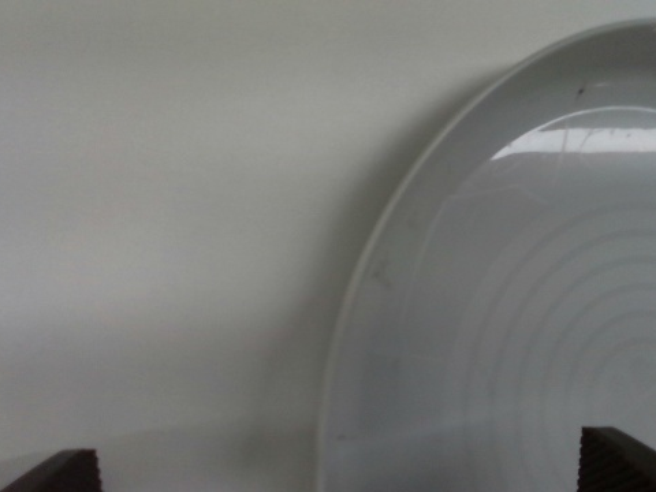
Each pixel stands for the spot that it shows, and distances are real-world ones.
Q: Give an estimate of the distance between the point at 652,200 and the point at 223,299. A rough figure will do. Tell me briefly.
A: Just about 106 millimeters.
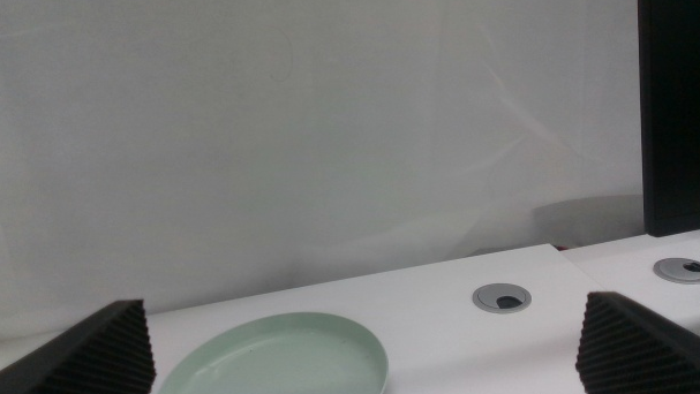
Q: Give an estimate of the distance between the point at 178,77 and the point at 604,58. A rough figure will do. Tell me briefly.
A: Just about 494 millimeters.
